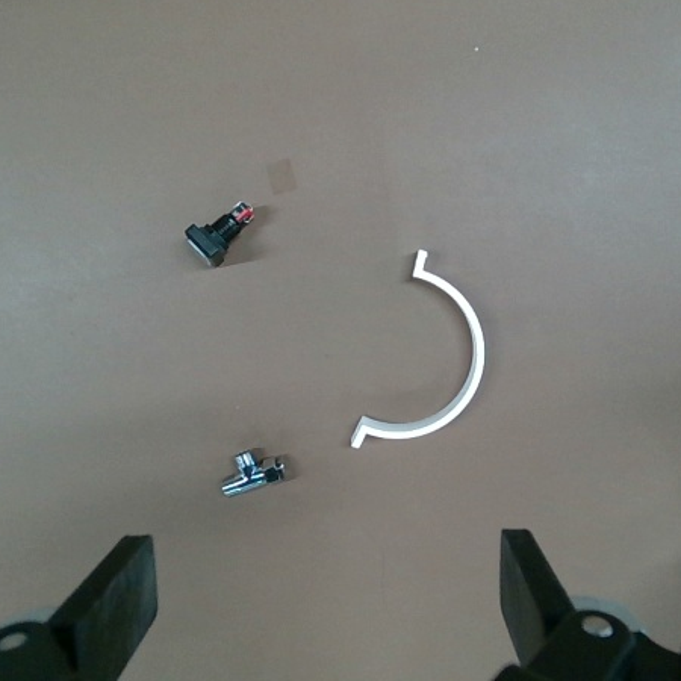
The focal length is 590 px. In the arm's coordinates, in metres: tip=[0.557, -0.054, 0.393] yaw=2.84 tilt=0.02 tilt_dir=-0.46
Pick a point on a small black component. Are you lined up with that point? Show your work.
Small black component: pixel (209, 241)
Spot straight below the gripper: (366, 353)
Error right in the picture ≈ -0.135 m
Error up in the picture ≈ 0.108 m
Picture right, in the arm's axes = (cos(yaw), sin(yaw)) = (cos(2.84), sin(2.84)) = (-0.955, 0.297)
Picture up, in the arm's axes = (-sin(yaw), cos(yaw)) = (-0.297, -0.955)
Move = error right · picture right + error up · picture up = -0.135 · (-0.955, 0.297) + 0.108 · (-0.297, -0.955) = (0.097, -0.143) m
New position = tip + move = (0.557, -0.054) + (0.097, -0.143) = (0.654, -0.197) m
Distance to move = √(0.097² + (-0.143)²) = 0.173 m
Lined up (within 0.02 m)? 0.173 ≥ 0.02, so no
